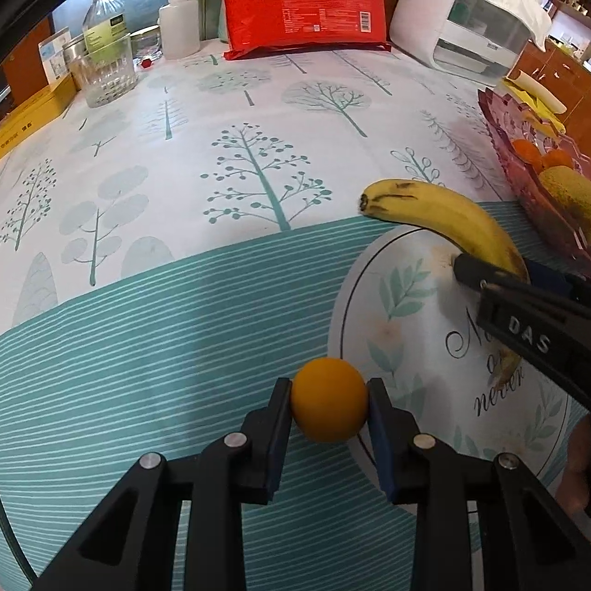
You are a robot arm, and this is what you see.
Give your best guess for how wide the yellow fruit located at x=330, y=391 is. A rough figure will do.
3 centimeters
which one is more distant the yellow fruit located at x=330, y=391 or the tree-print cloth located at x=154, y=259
the tree-print cloth
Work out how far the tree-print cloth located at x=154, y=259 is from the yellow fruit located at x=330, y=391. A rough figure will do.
13 centimeters
